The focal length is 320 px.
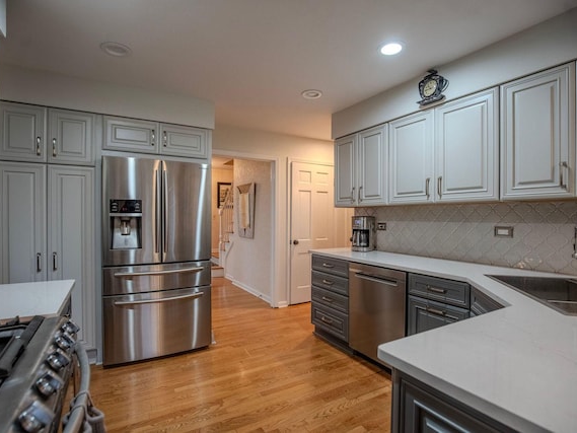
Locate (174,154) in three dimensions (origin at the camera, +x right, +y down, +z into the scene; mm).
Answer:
(-1095, -594, 3019)

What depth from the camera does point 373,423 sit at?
196 cm

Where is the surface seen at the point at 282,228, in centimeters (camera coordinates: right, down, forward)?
(-9, 17, 439)

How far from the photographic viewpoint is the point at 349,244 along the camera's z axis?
5033mm

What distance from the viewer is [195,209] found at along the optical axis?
290 centimetres

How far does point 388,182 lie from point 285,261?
200 centimetres

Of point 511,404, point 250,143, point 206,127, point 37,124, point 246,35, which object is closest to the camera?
point 511,404

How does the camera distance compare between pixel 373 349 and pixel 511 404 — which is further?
pixel 373 349

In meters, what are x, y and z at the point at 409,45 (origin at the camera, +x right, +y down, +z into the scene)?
(0.83, -1.18, 2.20)

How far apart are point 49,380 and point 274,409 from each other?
1660 mm

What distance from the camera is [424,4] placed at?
5.86ft

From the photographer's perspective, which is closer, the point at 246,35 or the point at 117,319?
the point at 246,35

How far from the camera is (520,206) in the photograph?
232 centimetres

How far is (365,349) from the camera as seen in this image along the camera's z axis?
8.98 feet

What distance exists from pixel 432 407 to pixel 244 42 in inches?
87.7

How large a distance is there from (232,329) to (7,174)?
2500mm

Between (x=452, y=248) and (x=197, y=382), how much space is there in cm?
234

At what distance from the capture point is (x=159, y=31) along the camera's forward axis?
201 centimetres

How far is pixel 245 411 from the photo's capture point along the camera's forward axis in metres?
2.06

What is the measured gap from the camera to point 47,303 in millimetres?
1451

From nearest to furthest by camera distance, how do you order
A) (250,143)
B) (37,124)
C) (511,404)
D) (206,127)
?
(511,404) → (37,124) → (206,127) → (250,143)

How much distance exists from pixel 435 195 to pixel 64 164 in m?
3.05

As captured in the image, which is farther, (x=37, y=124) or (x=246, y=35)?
(x=37, y=124)
